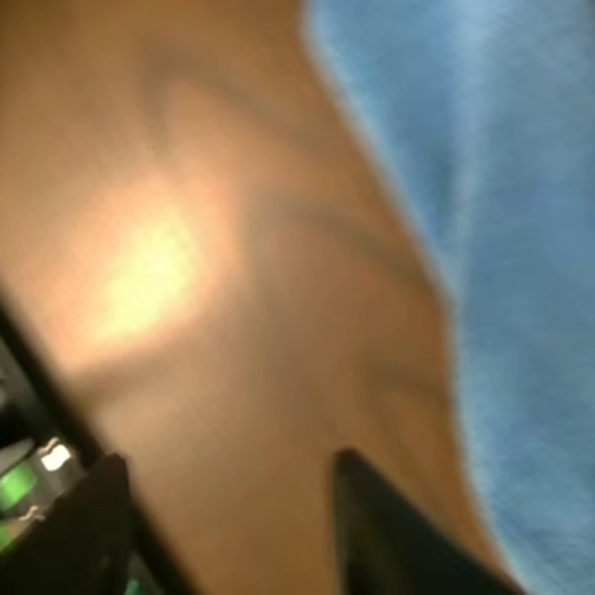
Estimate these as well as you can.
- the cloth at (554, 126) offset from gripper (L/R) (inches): right 5
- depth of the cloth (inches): 9
